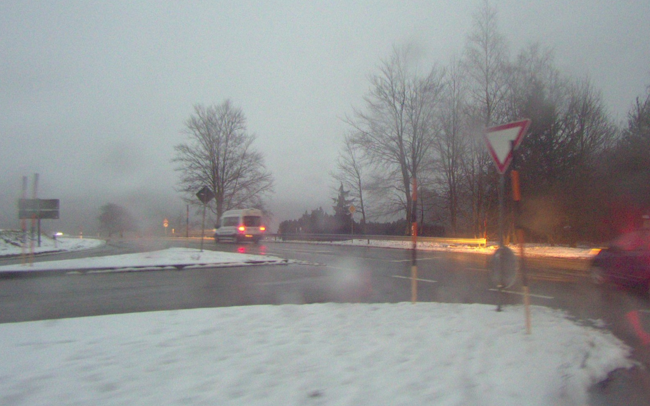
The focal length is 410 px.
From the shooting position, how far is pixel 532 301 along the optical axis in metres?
7.23

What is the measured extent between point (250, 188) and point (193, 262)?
35603mm

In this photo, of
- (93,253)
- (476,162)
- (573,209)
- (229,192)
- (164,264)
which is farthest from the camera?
(229,192)

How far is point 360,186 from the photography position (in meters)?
35.8

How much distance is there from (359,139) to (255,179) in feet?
53.9

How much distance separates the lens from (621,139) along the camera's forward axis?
2831 centimetres

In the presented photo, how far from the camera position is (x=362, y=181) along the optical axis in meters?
35.4

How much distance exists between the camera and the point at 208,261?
1282 centimetres

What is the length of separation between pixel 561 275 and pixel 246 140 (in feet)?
138

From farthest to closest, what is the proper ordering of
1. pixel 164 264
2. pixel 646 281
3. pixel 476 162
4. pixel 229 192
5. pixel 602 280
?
1. pixel 229 192
2. pixel 164 264
3. pixel 602 280
4. pixel 646 281
5. pixel 476 162

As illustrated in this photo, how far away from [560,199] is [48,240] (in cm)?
3331

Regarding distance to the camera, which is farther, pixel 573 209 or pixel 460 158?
pixel 573 209

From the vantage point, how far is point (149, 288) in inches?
312

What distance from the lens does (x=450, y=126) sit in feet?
21.1

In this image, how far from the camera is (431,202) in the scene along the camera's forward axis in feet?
96.3

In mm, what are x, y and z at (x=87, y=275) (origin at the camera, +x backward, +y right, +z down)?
(-10658, -6145, 1824)

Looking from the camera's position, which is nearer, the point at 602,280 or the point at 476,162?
the point at 476,162

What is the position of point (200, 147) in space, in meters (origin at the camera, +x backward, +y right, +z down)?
(-44.76, -13.44, -5.79)

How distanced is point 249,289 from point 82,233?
56.6m

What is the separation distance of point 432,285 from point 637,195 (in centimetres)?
2952

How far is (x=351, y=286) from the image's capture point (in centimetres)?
905

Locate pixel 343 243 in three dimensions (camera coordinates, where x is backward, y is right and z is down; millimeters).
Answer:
(-29564, 1369, 2863)

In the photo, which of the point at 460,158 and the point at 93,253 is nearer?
the point at 460,158
